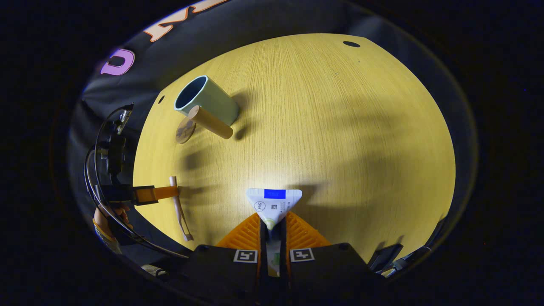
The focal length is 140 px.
closer: the white toothpaste tube near (273, 202) or the cup near (208, 100):
The white toothpaste tube.
closer: the spot at (250, 253) or the spot at (313, 235):
The spot at (250, 253).
closer: the spot at (276, 236) or the desktop near (340, 128):
The spot at (276, 236).
closer: the spot at (363, 173) or the spot at (245, 174):
The spot at (363, 173).
